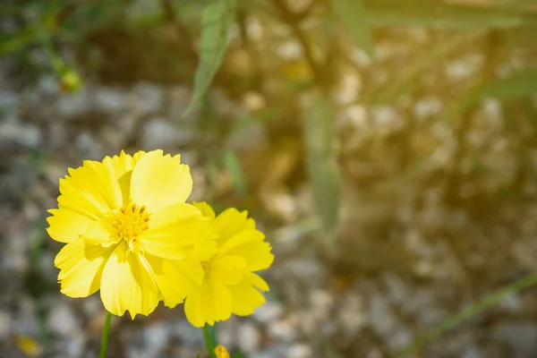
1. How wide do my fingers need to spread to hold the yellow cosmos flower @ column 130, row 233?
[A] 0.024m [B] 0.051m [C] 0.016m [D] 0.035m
B
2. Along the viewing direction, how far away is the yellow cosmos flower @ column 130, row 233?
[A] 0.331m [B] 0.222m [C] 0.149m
A
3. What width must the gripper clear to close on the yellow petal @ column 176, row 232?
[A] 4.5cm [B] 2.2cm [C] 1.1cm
B
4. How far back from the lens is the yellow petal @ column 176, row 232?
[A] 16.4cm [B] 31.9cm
B
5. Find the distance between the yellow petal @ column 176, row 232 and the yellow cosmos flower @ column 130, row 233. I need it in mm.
20mm
